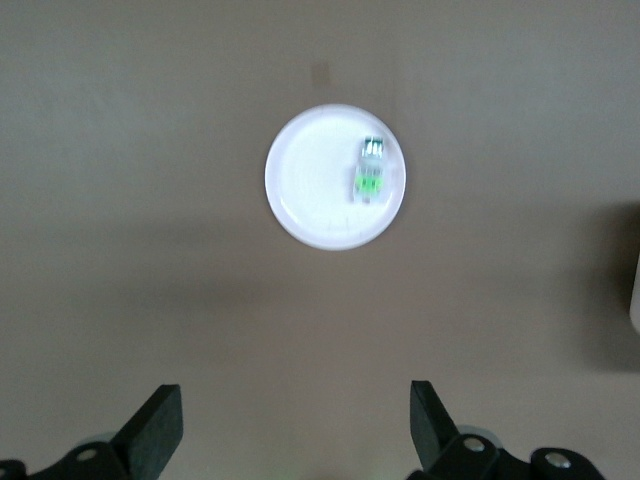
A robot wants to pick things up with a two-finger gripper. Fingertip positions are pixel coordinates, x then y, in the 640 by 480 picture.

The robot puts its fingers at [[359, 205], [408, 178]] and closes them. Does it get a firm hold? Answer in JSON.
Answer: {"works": false, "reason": "slips"}

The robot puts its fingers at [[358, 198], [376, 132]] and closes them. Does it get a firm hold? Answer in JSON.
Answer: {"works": true}

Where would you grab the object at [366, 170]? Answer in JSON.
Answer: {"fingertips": [[343, 164], [394, 174]]}

